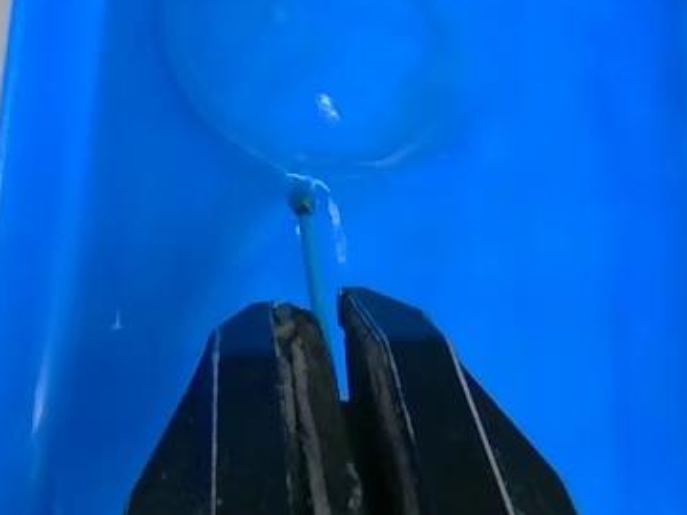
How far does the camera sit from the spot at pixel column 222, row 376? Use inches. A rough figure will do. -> It's about 3 inches away.
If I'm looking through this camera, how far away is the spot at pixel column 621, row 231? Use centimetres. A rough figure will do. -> The camera is 19 centimetres from the spot at pixel column 621, row 231.
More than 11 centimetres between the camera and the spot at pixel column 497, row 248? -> Yes
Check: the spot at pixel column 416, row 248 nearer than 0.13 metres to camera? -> No
